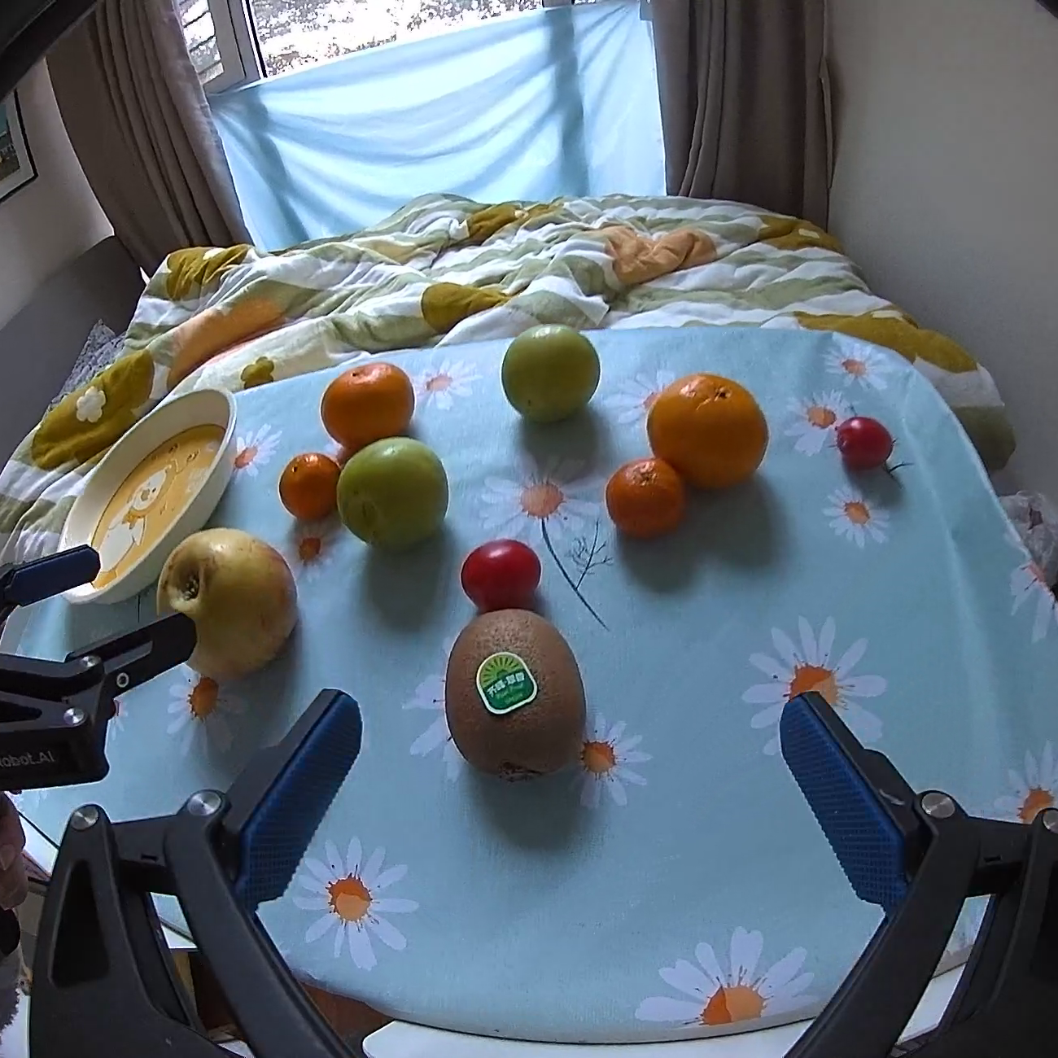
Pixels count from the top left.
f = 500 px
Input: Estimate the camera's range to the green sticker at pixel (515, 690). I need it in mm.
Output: 158 mm
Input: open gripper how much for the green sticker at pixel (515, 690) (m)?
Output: 0.019 m
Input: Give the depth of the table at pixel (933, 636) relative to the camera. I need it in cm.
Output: 18.2 cm
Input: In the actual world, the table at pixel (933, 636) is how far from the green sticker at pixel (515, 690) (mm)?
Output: 186 mm
